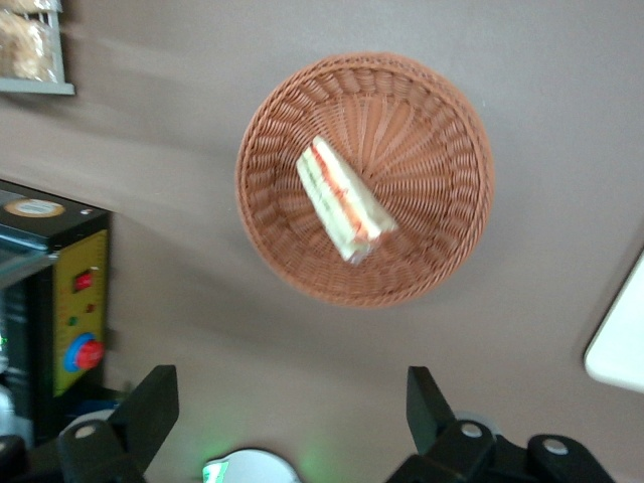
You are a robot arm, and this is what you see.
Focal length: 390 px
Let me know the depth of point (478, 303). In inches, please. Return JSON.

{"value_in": 20.9}

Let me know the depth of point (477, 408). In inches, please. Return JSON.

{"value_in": 23.2}

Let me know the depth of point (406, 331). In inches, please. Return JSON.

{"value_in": 22.1}

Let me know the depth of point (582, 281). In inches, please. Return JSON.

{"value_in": 19.8}

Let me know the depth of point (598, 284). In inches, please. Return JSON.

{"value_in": 19.7}

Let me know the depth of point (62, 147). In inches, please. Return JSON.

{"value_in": 20.9}

